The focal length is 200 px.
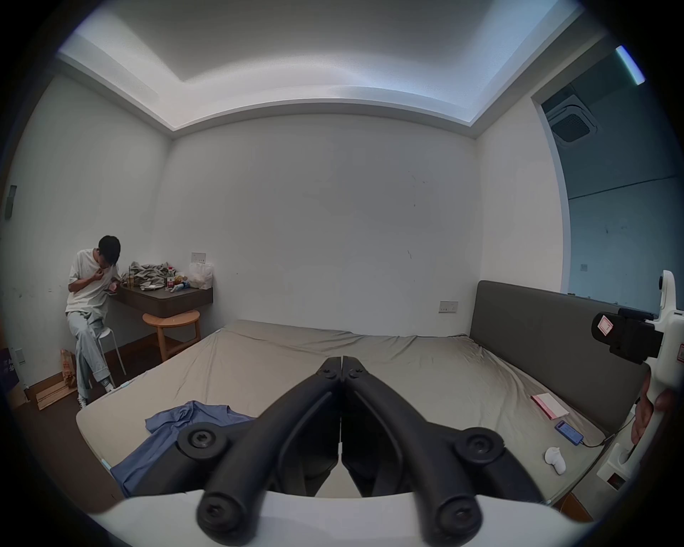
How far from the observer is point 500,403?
600 millimetres

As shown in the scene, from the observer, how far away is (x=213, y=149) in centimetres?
147.7

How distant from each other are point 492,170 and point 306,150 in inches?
62.45

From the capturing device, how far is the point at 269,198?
4.905 ft

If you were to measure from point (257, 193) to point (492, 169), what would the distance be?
6.550 ft

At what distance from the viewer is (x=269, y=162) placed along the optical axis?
1.478 metres

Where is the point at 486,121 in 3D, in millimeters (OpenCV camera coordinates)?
(1245, -1316, 1118)

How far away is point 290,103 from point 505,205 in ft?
6.369

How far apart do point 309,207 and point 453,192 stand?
1.203 meters

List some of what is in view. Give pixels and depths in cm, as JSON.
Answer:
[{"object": "bed", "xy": [425, 374], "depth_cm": 94.1}]

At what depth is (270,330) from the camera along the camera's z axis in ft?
4.651

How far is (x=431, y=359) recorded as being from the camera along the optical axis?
1118 mm

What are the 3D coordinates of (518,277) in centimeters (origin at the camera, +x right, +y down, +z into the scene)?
(118.8, 2.7, 102.6)

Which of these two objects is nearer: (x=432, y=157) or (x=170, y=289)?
(x=170, y=289)

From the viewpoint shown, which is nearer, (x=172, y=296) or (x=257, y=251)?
(x=172, y=296)

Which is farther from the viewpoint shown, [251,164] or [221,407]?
[251,164]

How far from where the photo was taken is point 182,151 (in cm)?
147.9

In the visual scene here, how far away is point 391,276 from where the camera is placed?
1.513m
